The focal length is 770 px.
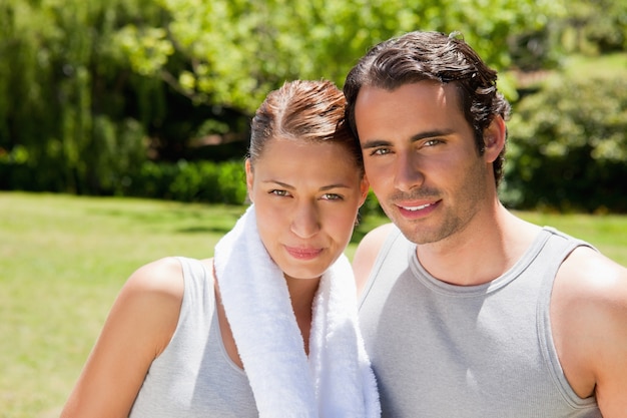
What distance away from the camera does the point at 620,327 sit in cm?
189

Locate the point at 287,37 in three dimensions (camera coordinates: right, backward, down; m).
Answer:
(-0.46, -13.88, -3.08)

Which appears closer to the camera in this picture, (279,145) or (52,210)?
(279,145)

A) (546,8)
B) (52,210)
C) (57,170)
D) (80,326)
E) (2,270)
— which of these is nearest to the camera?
(80,326)

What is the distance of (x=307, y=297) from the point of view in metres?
2.44

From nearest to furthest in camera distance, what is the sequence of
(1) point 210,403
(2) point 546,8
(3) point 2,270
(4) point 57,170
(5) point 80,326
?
(1) point 210,403, (5) point 80,326, (3) point 2,270, (2) point 546,8, (4) point 57,170

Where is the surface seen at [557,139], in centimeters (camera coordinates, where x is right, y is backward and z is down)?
(571, -1805, -162)

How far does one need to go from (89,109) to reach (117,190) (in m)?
2.57

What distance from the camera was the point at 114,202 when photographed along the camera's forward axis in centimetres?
2044

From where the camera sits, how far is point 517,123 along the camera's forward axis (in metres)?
17.5

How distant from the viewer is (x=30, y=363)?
6.82 metres

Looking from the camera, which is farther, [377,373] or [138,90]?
[138,90]

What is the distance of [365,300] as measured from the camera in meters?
2.45

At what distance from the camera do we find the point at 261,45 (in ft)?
49.8

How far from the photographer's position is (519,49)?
23297 millimetres

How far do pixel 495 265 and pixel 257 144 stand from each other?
2.52ft

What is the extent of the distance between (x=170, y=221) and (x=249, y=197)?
14.5 meters

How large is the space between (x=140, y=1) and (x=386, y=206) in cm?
1943

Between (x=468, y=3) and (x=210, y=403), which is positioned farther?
(x=468, y=3)

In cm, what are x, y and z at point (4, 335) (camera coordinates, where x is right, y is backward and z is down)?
(-307, -767, 126)

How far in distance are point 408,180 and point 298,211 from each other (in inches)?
12.5

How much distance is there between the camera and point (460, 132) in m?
2.18

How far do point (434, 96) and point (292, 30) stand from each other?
12.6 m
